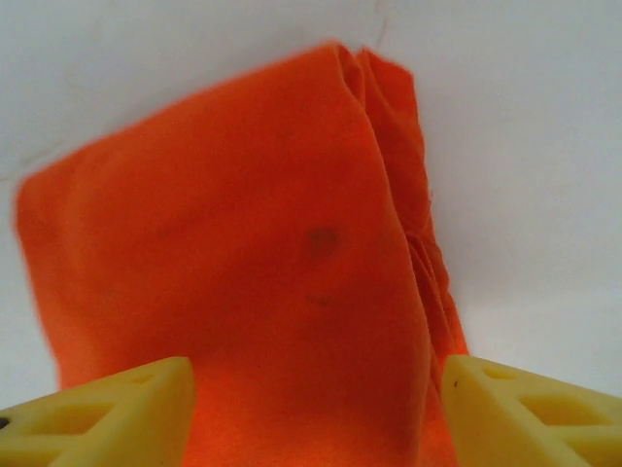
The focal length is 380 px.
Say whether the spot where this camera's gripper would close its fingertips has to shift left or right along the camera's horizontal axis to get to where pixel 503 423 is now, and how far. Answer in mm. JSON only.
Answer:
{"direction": "right", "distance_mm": 31}

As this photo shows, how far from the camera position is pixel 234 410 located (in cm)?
12.0

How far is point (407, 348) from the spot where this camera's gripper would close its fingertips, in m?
0.035

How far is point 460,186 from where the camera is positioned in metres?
0.139

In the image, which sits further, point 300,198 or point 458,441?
point 300,198

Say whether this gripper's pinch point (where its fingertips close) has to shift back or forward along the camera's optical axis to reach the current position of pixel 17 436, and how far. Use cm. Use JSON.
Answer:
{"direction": "back", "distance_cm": 3.4}

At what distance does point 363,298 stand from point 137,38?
0.146 m

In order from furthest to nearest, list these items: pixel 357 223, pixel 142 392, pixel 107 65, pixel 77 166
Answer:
pixel 107 65
pixel 77 166
pixel 357 223
pixel 142 392

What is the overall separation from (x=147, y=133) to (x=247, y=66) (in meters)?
0.052

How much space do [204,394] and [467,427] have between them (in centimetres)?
7.9

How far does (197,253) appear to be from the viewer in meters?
0.121

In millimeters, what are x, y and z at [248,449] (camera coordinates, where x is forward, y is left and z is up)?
(119, 20, -68)

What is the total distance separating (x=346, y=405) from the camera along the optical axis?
0.117m

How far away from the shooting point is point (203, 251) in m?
0.121

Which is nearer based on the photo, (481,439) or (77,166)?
(481,439)

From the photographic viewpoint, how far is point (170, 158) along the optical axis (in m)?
0.123

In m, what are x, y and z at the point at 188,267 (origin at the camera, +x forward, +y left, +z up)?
(0.121, 0.039, -0.011)

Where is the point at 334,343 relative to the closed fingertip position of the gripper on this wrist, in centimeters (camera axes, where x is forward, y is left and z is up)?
(2.4, -0.6, 0.1)

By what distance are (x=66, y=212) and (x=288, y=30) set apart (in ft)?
0.354

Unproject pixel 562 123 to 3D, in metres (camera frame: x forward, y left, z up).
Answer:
(0.132, -0.087, 0.038)

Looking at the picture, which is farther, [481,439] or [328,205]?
[328,205]

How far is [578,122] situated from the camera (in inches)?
5.14

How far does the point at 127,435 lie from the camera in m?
0.063

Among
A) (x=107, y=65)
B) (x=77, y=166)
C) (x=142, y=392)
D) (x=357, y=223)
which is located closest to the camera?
(x=142, y=392)

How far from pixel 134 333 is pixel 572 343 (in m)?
0.149

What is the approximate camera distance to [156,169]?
12.4 cm
